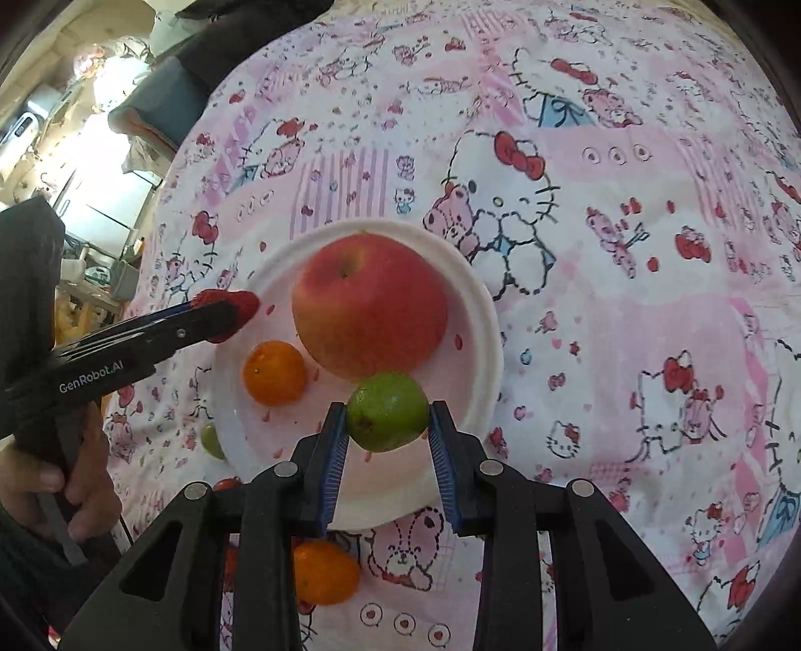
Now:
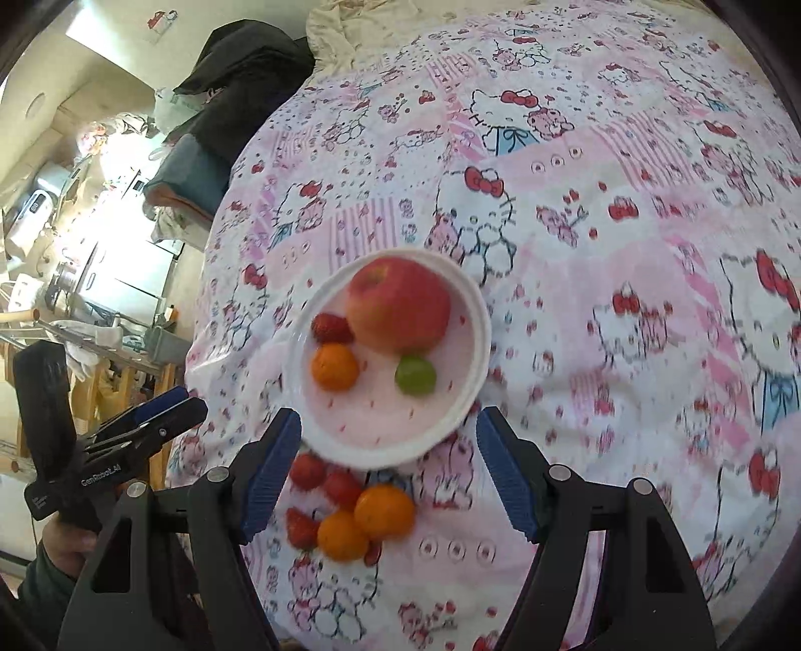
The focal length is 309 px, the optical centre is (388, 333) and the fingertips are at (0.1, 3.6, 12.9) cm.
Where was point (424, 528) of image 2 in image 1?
[369, 593]
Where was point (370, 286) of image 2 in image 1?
[336, 269]
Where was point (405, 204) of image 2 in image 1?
[405, 162]
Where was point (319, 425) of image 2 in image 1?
[249, 442]
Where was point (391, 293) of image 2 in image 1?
[364, 284]
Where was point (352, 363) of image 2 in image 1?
[299, 368]
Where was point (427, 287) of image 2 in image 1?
[416, 284]
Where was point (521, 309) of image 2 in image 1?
[548, 349]
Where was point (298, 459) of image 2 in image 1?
[222, 482]
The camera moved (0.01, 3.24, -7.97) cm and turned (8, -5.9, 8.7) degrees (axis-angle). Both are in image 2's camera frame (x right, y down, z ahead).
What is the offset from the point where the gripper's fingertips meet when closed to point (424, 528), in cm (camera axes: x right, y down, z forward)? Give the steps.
In image 1: (369, 593)
Lens distortion: too large to triangulate
Estimated depth: about 19.2 cm
Right of the camera: about 2.7 cm
Down from the camera: about 14.2 cm
From the fingertips = (right, down, depth) - fingertips = (2.7, 14.2, 19.2) - (0.1, 3.6, 12.9) = (2.6, 10.6, 6.3) cm
Would closing now pinch that exact spot? no
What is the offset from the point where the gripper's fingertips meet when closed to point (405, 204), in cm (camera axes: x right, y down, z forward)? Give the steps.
In image 1: (405, 162)
Lens distortion: too large to triangulate
Estimated depth: about 31.7 cm
Right of the camera: about 1.9 cm
Down from the camera: about -14.0 cm
From the fingertips = (right, down, depth) - fingertips = (1.9, -14.0, 31.7) - (0.1, 3.6, 12.9) = (1.8, -17.6, 18.8) cm
Would closing now pinch that exact spot? no
